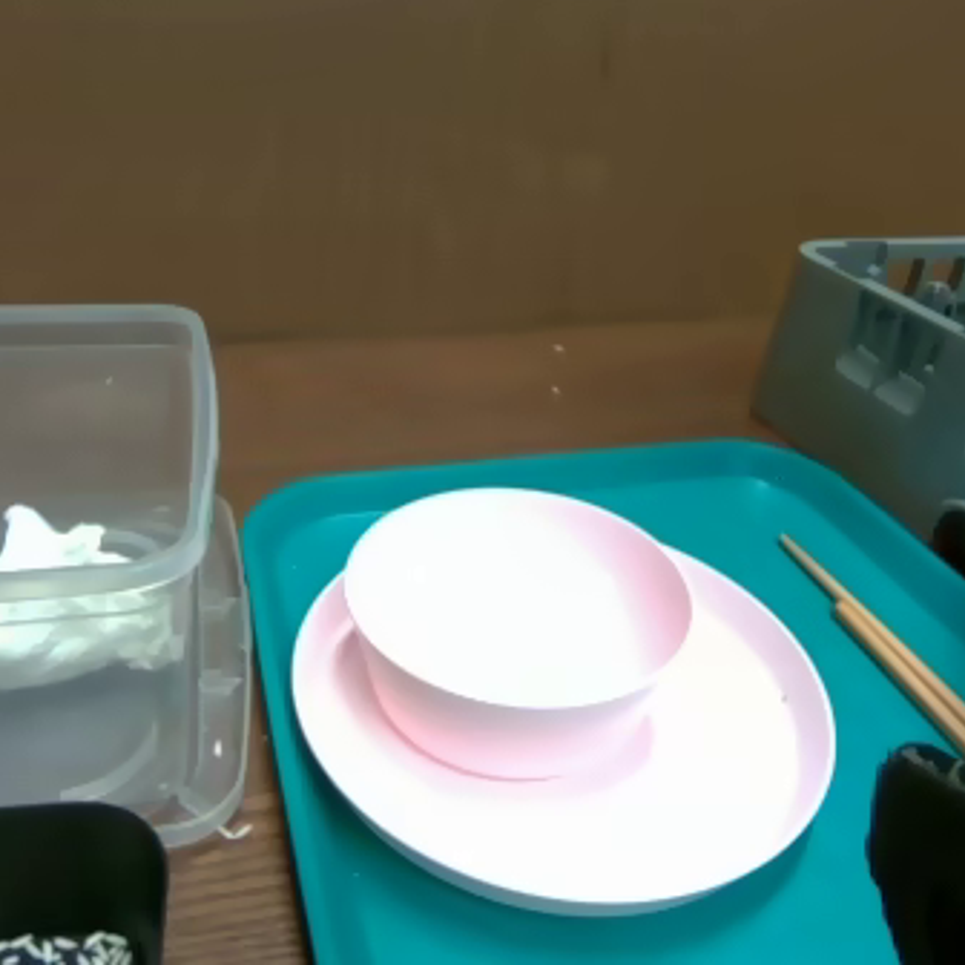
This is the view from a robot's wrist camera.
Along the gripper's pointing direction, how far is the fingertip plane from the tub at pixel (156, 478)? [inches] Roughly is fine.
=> 12 inches
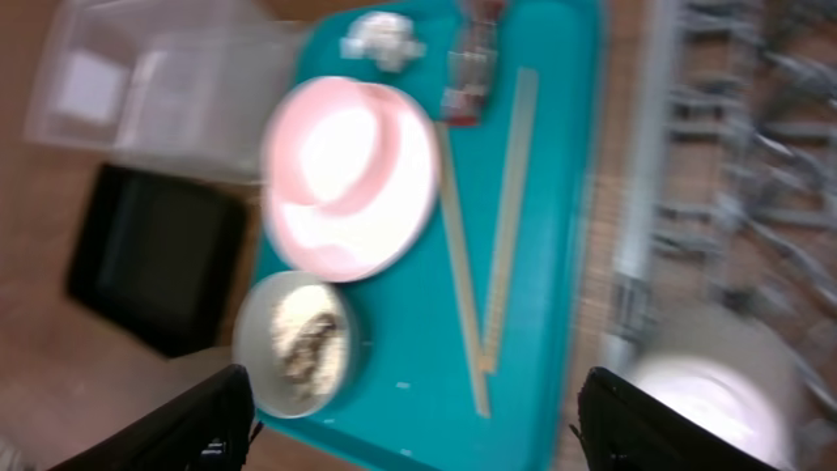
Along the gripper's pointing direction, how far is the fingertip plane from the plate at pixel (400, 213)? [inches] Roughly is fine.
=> 11 inches
